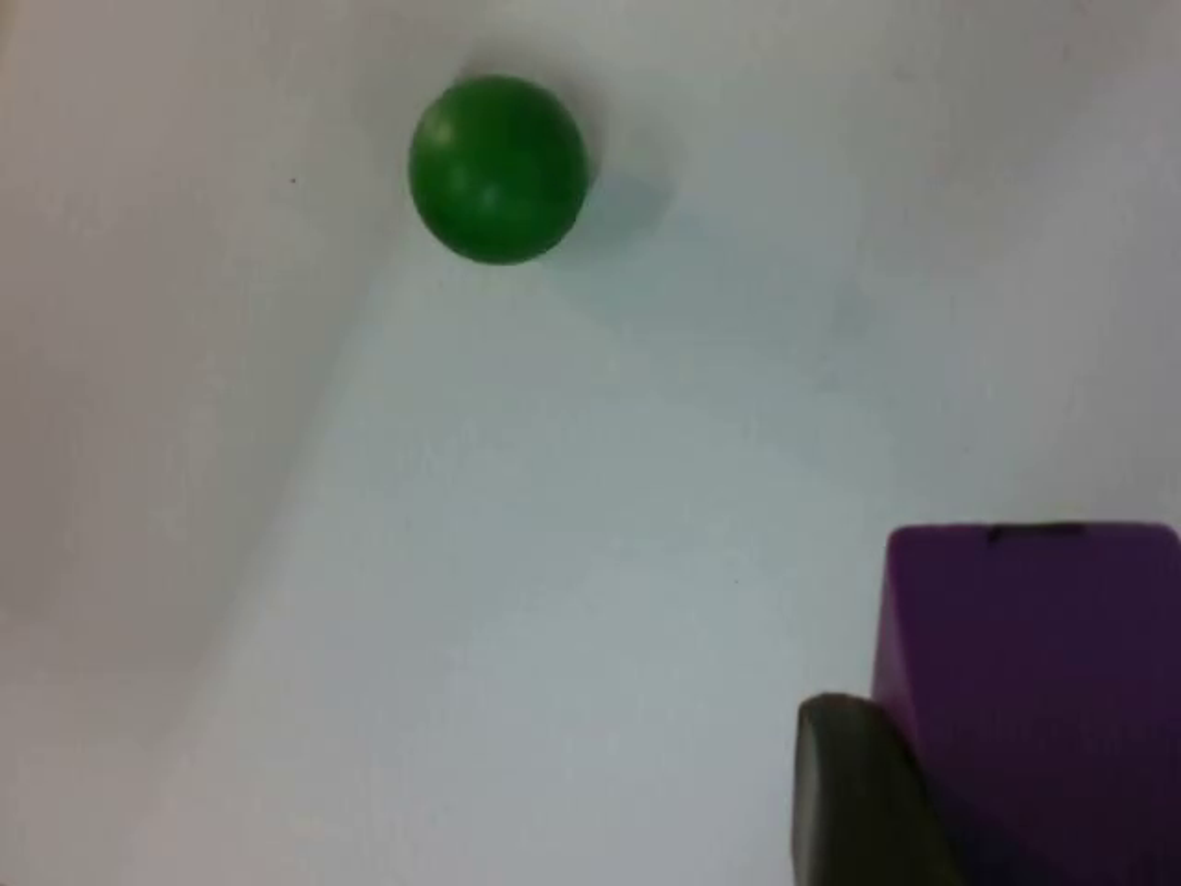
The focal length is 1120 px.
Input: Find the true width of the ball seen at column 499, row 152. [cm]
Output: About 4.3 cm.
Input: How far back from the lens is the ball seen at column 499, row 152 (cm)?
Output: About 26.1 cm.
